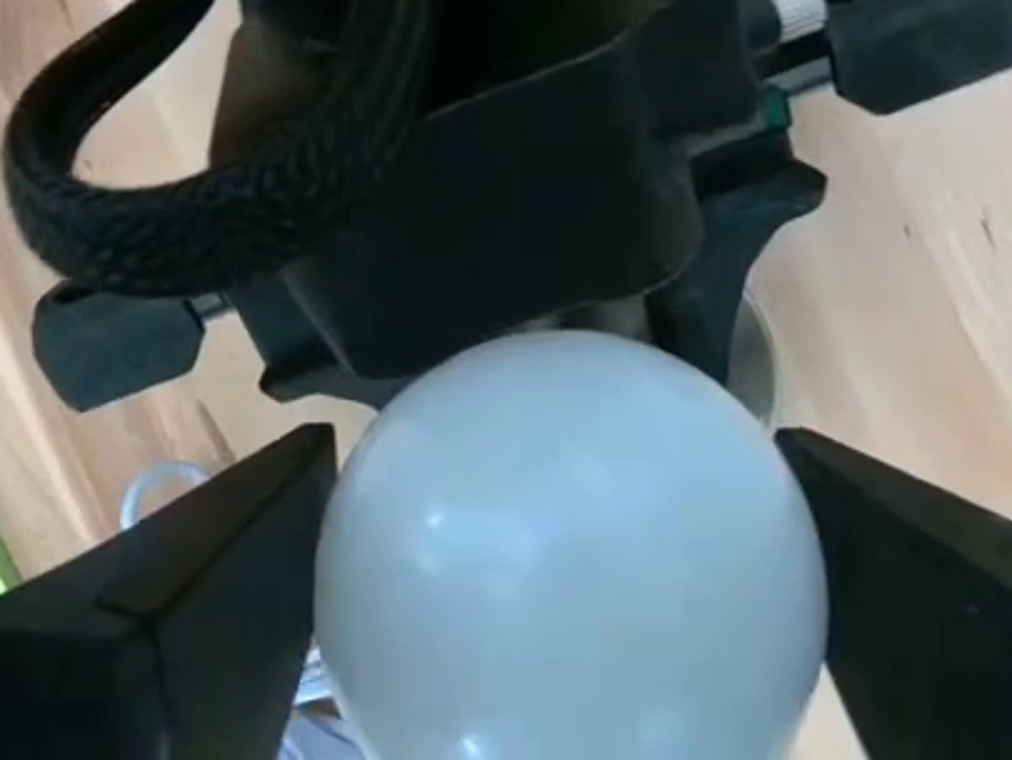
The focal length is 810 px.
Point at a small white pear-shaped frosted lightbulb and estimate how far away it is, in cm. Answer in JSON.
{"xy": [570, 596], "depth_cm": 7.7}
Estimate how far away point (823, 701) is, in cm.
22.5
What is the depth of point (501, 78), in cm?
7.5
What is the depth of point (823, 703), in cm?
22.5
